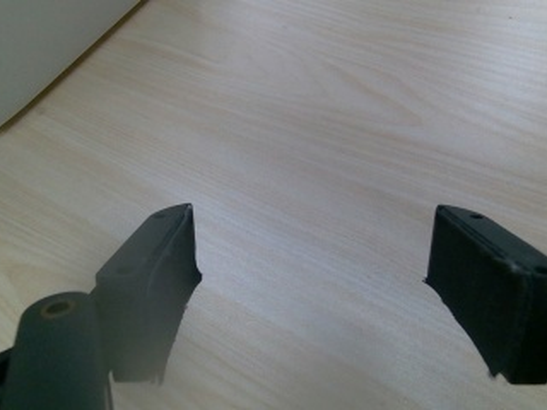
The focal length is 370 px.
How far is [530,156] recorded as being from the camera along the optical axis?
0.189m

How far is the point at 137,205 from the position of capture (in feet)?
0.630

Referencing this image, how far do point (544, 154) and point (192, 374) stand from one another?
0.664 feet

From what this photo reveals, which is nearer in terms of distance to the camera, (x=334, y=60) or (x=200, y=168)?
(x=200, y=168)

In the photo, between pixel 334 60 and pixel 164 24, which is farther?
pixel 164 24

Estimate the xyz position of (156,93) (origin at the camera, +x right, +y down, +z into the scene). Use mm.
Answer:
(-71, -68, 227)

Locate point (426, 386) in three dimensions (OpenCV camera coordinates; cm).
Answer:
(6.1, 7.2, 14.6)

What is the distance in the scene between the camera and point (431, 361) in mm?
150

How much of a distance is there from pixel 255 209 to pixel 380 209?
0.203 ft

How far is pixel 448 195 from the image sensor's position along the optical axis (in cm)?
18.3

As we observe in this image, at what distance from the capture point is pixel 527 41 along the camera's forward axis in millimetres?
226

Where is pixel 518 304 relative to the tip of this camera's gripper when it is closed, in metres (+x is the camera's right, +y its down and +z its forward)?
(0.035, 0.012, -0.044)

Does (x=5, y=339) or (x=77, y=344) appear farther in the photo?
(x=5, y=339)

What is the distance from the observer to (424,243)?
173 millimetres

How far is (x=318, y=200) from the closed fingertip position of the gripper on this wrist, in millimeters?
76

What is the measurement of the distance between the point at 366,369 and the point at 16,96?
0.235m

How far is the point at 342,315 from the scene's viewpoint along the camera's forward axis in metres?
0.161

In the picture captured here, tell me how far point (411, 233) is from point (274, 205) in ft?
0.221

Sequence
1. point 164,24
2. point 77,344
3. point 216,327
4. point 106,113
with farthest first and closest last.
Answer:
point 164,24, point 106,113, point 216,327, point 77,344

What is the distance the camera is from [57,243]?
7.24 inches

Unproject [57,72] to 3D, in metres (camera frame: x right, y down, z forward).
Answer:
(-0.133, -0.082, 0.230)

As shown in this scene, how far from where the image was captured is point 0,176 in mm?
204

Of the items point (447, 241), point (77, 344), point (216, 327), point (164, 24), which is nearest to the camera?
point (77, 344)

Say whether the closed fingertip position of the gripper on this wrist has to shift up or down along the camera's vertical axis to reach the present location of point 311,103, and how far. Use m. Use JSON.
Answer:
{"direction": "up", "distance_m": 0.065}

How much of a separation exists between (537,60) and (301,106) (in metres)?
0.145

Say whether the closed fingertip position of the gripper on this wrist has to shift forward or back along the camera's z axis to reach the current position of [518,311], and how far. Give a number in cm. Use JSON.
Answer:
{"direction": "back", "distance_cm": 4.4}
